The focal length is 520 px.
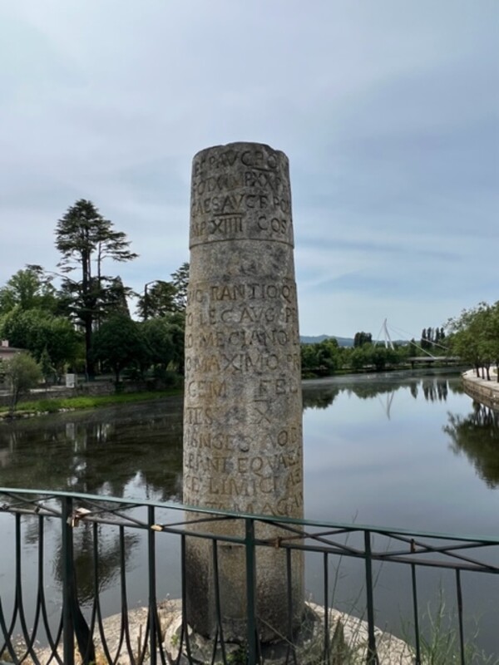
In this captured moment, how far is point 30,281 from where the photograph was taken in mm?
54844

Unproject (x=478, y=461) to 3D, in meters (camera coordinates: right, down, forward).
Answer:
(6.81, 3.84, 15.42)

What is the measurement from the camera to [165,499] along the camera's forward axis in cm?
1188

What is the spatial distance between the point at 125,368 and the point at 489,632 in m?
40.4

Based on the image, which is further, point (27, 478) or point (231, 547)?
point (27, 478)

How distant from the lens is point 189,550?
13.5ft

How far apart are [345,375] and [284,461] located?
7594 cm

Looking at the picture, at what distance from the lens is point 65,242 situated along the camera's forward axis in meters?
40.7

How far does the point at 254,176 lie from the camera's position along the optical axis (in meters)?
3.94

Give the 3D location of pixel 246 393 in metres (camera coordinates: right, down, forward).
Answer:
(-0.02, 0.45, 3.79)

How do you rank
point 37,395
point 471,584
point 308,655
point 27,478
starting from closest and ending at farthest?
point 308,655, point 471,584, point 27,478, point 37,395

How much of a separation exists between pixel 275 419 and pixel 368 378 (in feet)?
217

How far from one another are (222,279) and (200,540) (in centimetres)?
197

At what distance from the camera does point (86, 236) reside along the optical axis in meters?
41.4

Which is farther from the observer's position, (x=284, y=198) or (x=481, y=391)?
(x=481, y=391)

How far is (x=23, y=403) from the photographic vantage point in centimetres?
3048

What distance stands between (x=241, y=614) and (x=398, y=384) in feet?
173

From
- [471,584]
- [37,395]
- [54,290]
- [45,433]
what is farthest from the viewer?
[54,290]

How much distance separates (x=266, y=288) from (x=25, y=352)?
36.0 meters

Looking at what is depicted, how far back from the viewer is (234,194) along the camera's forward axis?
3912 millimetres

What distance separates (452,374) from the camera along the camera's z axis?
7475 centimetres

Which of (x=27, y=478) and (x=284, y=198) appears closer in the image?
(x=284, y=198)

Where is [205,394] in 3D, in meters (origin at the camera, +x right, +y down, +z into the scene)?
(-0.33, 0.46, 3.89)
